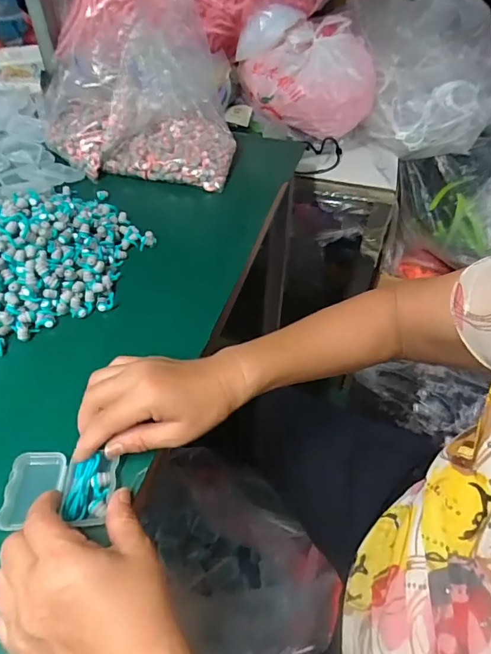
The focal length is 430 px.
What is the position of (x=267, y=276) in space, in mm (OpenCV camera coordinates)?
(50, -113, 945)

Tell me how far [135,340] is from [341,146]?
58.0cm

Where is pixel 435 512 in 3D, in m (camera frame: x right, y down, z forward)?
(0.132, 0.128, 0.298)

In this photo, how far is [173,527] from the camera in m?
0.892

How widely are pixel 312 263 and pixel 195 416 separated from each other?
145.2 centimetres

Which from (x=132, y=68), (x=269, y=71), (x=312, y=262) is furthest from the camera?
(x=312, y=262)

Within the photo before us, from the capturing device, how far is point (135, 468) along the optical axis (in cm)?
33.9

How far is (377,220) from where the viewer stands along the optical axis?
2.750ft

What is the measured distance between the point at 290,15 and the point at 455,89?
344 millimetres

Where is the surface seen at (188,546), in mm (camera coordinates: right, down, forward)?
(-107, 418, 843)

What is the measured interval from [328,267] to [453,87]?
3.184ft

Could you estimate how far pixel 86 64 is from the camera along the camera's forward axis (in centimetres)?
64.8

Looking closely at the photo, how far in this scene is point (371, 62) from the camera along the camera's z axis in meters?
0.831

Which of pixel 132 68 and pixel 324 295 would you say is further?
pixel 324 295

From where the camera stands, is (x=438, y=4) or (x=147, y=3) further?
(x=438, y=4)

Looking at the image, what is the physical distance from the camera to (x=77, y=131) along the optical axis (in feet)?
2.082

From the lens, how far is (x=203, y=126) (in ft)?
2.247

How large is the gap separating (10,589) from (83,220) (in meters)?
0.365

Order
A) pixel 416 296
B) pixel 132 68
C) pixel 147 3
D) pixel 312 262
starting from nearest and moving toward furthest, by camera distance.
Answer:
pixel 416 296, pixel 132 68, pixel 147 3, pixel 312 262

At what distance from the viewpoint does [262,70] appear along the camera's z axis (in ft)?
2.537

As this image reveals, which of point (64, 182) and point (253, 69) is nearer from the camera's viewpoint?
point (64, 182)

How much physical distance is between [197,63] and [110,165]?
0.721 feet

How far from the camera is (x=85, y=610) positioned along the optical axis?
0.788ft
